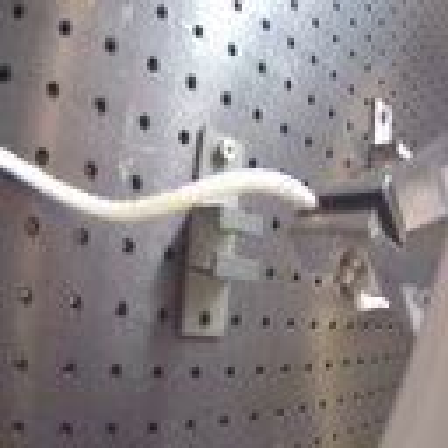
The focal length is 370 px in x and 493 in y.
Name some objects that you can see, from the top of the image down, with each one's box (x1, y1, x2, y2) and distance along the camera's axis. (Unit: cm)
gray metal bracket: [368, 98, 413, 168]; 30.3 cm
gray metal bracket: [182, 130, 262, 336]; 18.2 cm

